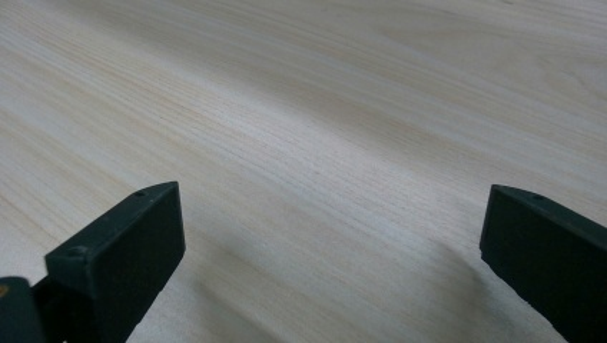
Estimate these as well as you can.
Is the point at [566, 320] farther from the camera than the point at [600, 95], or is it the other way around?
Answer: The point at [600, 95], I'd say.
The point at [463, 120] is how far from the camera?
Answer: Looks like 13.2 centimetres.
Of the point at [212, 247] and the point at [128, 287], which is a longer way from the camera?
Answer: The point at [212, 247] sits farther back.
